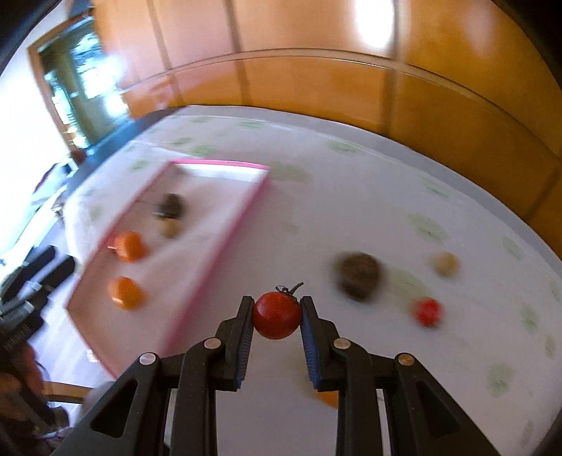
Between the small tan fruit @ (x=445, y=264) and the red cherry tomato @ (x=276, y=315), the object deeper in the scene is the small tan fruit.
Between the dark brown fruit @ (x=358, y=275) and the point at (x=154, y=171), the object deeper in the scene is the point at (x=154, y=171).
Between the point at (x=261, y=236) and the pink tray @ (x=225, y=239), the object deeper in the scene is the point at (x=261, y=236).
Between the point at (x=351, y=96) and the point at (x=159, y=147), the object deeper in the scene is the point at (x=159, y=147).
Between the point at (x=359, y=137) and the point at (x=415, y=174), the object deeper in the scene is the point at (x=359, y=137).
The camera sees the point at (x=240, y=133) at a depth of 395 millimetres.
Straight-line distance, the point at (x=359, y=137) to the pink tray @ (x=225, y=239): 319 millimetres.
